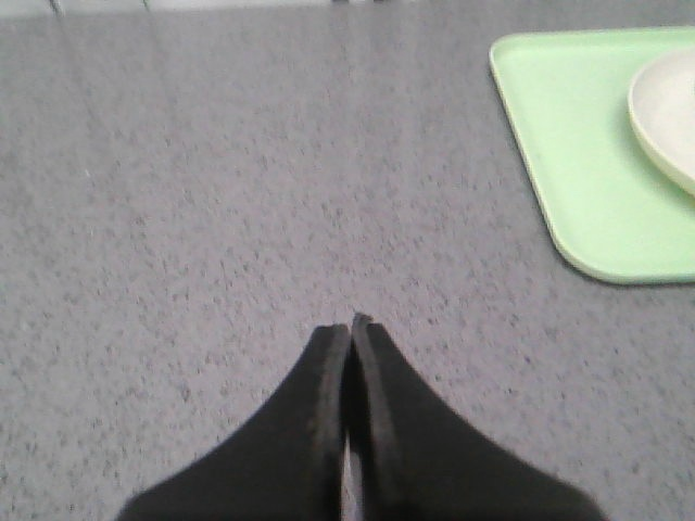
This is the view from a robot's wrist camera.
(1) Between the point at <679, 321> and the point at <397, 380>, what's the distance?
(a) 0.38 metres (b) 0.27 metres
Solution: b
(2) Please tell me whether the point at <397, 380> or the point at <41, 185> is farther from the camera.
(a) the point at <41, 185> (b) the point at <397, 380>
Solution: a
(3) Next: the point at <508, 408> or the point at <605, 23>, which is closer to the camera?
(a) the point at <605, 23> (b) the point at <508, 408>
Solution: b
(4) How much more depth does the point at <555, 98> have than the point at <679, 321>?
(a) 0.31 metres (b) 0.15 metres
Solution: b
(5) Measure the point at <508, 408> to the point at <605, 23>, straight line.
(a) 0.76 metres (b) 0.25 metres (c) 0.43 metres
Solution: c
(6) Looking at this photo, what's the depth of the point at <214, 114>?
(a) 0.13 metres (b) 0.24 metres (c) 0.44 metres
Solution: c
(7) I'd like to know the distance between the point at <41, 185> and the point at <555, 98>.
(a) 1.35 metres (b) 0.60 metres (c) 0.40 metres (d) 0.90 metres
Solution: c
